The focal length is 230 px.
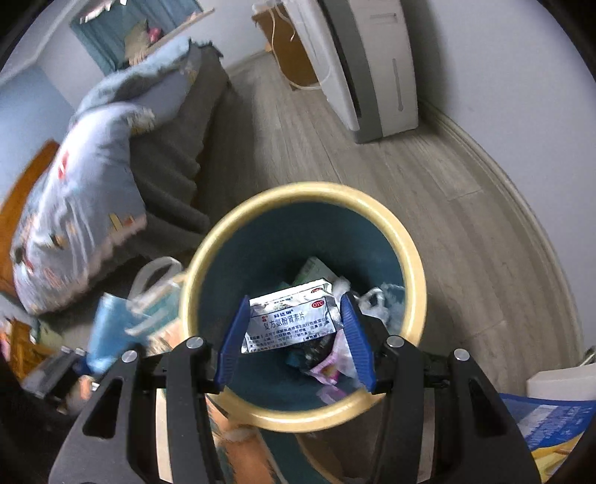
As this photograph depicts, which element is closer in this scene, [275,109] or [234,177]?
[234,177]

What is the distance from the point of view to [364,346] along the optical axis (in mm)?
76

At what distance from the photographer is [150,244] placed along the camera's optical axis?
1.591 feet

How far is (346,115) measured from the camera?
59.9cm

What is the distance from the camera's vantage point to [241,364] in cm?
26.1

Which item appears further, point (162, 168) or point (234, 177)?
point (234, 177)

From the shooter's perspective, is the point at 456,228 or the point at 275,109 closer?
the point at 456,228

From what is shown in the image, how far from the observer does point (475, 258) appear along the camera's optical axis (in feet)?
1.223

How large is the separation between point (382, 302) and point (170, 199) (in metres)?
0.501

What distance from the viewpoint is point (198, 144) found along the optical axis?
29.39 inches

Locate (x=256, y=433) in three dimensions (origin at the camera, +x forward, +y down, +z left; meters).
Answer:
(0.185, 0.208, 0.042)

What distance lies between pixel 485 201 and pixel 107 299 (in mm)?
681

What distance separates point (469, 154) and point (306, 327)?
63.0cm

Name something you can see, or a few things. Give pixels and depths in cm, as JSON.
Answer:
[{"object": "silver medicine sachet", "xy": [291, 319], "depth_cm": 11.8}]

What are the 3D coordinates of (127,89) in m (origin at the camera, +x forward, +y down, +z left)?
(0.372, -0.402, 0.436)

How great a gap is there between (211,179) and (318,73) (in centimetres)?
58.8

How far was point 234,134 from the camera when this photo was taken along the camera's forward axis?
991 millimetres

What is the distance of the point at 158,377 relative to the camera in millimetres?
59
